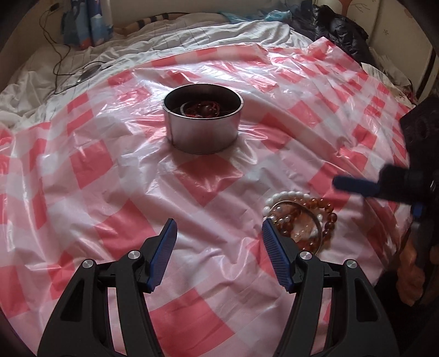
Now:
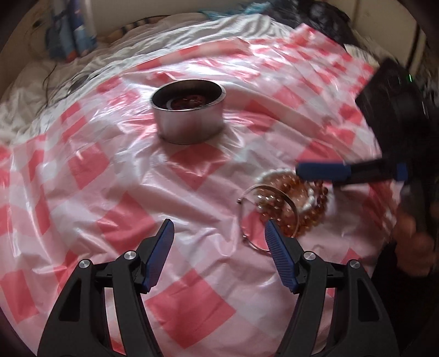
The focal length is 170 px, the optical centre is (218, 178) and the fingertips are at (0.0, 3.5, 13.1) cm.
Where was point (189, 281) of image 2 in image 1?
[188, 300]
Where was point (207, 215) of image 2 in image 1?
[213, 235]
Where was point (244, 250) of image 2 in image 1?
[249, 274]
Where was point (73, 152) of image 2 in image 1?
[77, 147]
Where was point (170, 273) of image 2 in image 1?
[170, 289]
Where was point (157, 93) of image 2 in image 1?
[171, 94]
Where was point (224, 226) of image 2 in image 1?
[230, 248]
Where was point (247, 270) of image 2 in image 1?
[250, 293]
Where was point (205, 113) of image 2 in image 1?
[220, 123]
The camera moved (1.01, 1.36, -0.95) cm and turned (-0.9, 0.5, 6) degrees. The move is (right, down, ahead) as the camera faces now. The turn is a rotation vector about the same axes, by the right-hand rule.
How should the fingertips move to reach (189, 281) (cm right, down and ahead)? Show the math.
In image 1: (188, 300)
Lens distortion: too large to triangulate
Estimated depth ≈ 11.8 cm
Right of the camera ≈ -2.3 cm
Down from the camera ≈ 8.3 cm
Offset = (right, down, depth) - fingertips = (-2.3, 8.3, 11.8) - (0.0, 3.5, 13.1) = (-2.3, 4.8, -1.3) cm
Would closing now pinch that exact spot? no
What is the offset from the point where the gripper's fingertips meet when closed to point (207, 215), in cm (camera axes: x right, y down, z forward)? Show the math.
In image 1: (213, 235)
Lens distortion: too large to triangulate
Estimated depth ≈ 15.7 cm
Right of the camera = (x - centre x) × depth / focal length = (207 - 218) × 15.7 / 170 = -1.0 cm
Down from the camera = (y - centre y) × depth / focal length = (215 - 178) × 15.7 / 170 = 3.4 cm
Offset = (right, down, depth) - fingertips = (-1.0, 3.4, 15.7) - (0.0, 3.5, 13.1) = (-1.0, -0.1, 2.6) cm
Would closing now pinch that exact spot? no
